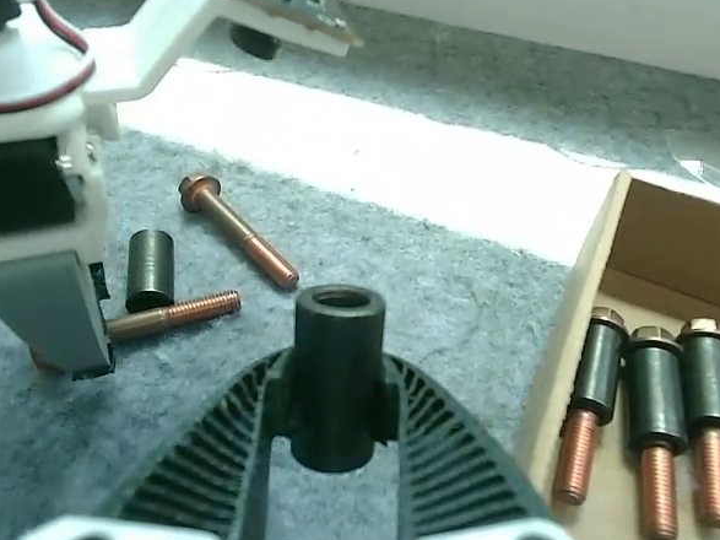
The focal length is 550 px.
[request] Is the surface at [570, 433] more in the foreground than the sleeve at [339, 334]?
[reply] No
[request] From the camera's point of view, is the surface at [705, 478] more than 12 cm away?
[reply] Yes
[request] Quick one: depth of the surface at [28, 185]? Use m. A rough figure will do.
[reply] 0.13 m.
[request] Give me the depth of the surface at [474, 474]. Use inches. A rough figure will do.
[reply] I'd say 3 in.
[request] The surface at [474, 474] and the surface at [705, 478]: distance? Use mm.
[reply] The distance is about 138 mm.
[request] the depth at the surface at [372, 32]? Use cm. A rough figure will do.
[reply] Estimated at 40 cm.
